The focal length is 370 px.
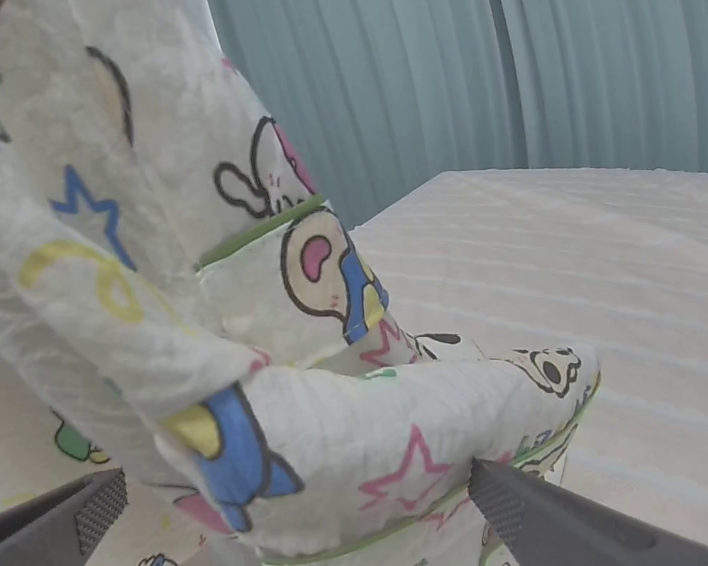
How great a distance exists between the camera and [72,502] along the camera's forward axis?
5.4 cm

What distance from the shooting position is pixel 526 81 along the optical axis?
121.2 cm

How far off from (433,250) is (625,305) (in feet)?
1.16

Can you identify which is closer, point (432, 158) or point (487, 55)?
point (487, 55)

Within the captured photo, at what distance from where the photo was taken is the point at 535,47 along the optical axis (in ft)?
3.78

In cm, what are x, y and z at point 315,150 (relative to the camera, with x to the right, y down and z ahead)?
(-20.4, -75.5, 201.1)

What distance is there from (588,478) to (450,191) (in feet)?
3.04

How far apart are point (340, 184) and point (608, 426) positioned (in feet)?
6.27

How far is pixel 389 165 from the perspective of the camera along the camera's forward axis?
179.6cm

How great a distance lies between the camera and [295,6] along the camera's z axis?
159.9 cm

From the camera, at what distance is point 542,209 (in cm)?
77.0

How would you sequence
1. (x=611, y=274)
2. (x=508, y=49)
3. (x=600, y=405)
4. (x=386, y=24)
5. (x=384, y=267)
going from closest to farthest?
(x=600, y=405), (x=611, y=274), (x=384, y=267), (x=508, y=49), (x=386, y=24)

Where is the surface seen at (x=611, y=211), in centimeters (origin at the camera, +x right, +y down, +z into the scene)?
(52.7, -14.2, 67.5)

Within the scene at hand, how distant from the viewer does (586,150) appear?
122.3 cm

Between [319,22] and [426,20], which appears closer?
[426,20]

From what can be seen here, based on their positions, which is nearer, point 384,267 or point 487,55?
point 384,267

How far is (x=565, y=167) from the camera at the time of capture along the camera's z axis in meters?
1.30

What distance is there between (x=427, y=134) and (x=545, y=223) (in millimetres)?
1021

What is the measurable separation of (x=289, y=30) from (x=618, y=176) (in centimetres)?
167.2

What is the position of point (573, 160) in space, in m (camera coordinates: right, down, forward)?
(0.835, -0.451, 1.269)

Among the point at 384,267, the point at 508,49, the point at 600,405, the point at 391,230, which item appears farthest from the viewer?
the point at 508,49

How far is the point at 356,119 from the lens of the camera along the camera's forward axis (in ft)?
5.82

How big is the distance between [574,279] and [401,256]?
31.4 centimetres
